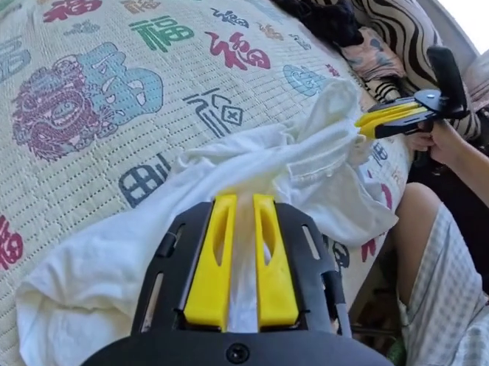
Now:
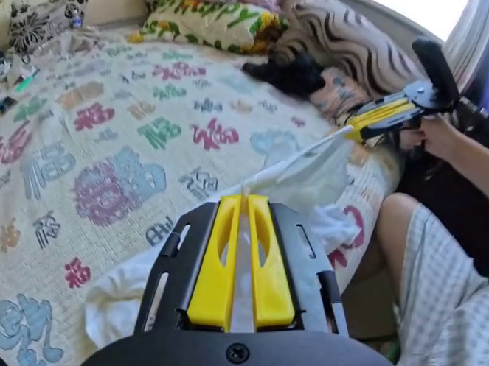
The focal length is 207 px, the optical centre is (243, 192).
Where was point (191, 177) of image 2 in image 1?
[203, 99]
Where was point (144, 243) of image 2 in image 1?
[115, 196]
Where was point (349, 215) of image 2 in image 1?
[382, 194]
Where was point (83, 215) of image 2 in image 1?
[21, 140]
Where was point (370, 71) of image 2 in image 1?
[414, 46]
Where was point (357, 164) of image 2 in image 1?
[387, 138]
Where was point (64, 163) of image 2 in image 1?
[15, 61]
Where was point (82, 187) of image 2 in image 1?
[29, 95]
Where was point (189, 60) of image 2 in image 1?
out of view
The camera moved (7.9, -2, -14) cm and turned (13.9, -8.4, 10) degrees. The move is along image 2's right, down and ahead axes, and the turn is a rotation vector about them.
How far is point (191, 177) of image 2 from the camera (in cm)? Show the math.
Match in image 1: (203, 99)
Lens distortion: too large to triangulate
Depth by eye: about 41.5 cm
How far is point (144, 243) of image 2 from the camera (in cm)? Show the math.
Match in image 1: (115, 196)
Lens distortion: too large to triangulate
Depth by eye: about 31.8 cm
